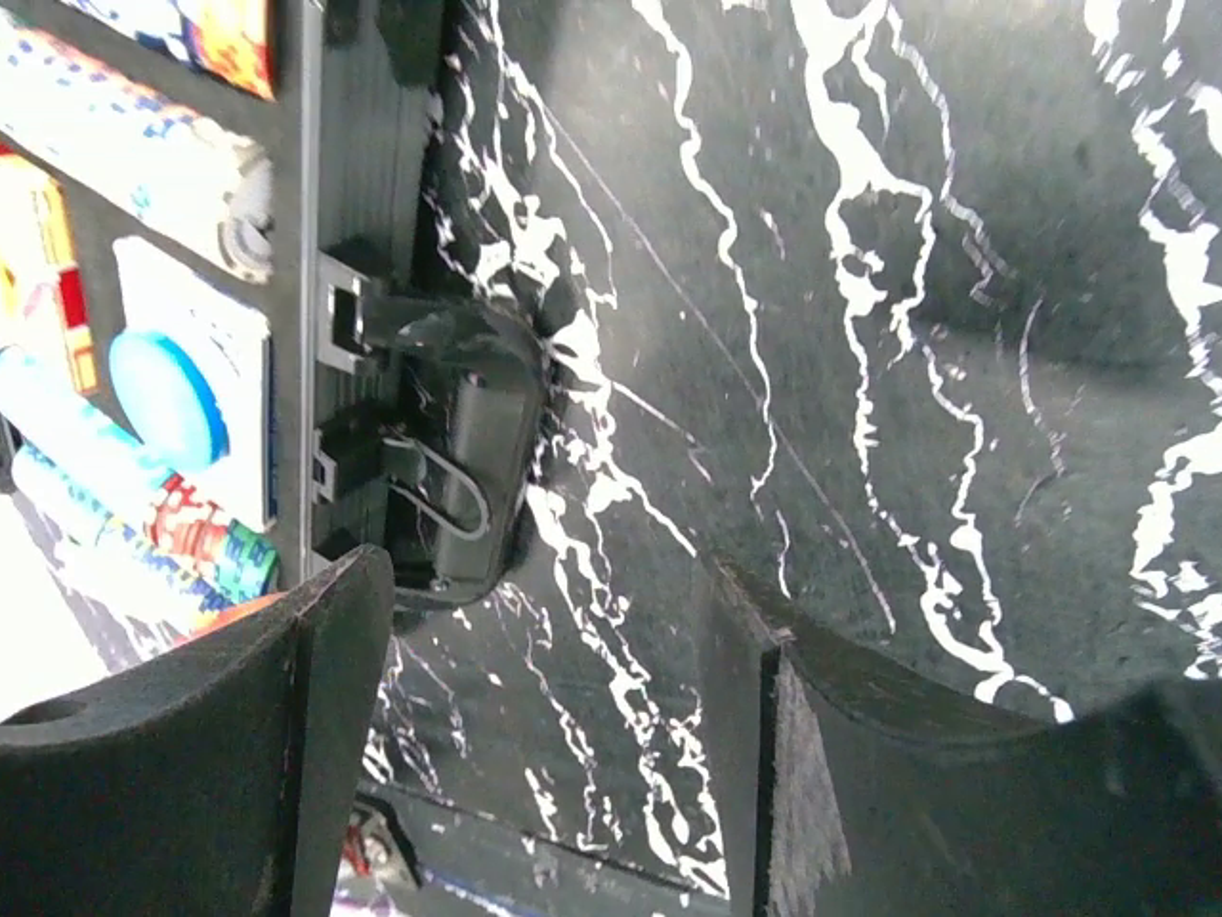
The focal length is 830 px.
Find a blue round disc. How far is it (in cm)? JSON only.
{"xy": [165, 392], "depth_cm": 26.0}
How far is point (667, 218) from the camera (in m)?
0.220
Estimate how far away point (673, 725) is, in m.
0.312
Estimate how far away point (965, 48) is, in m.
0.166
